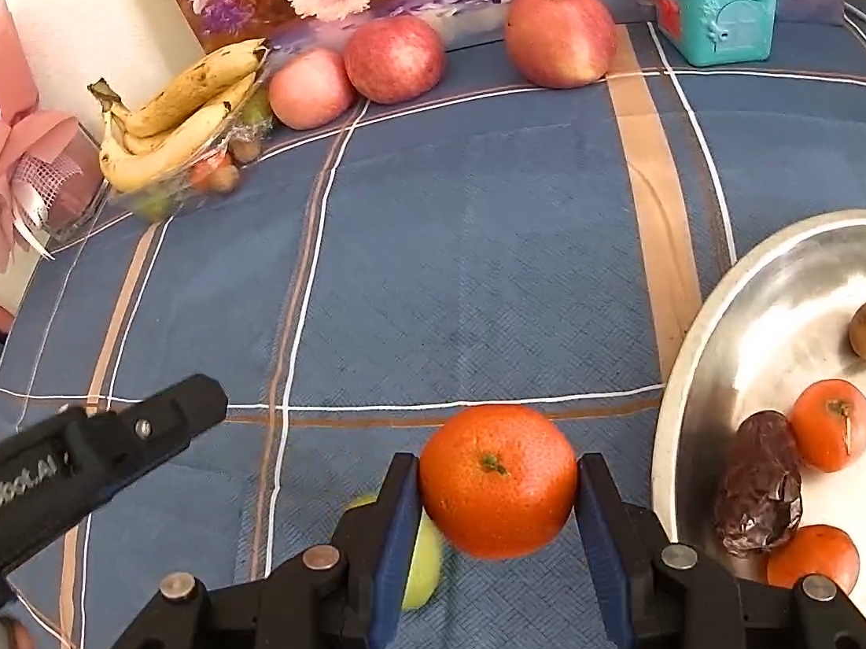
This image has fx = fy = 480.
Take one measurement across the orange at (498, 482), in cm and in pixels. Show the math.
Physical size ≈ 3.9 cm
Endpoints: (498, 404), (498, 558)
Apparent size = 558 - 404 = 154 px
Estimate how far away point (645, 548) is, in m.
0.081
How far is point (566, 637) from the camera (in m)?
0.164
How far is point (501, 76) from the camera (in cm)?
32.3
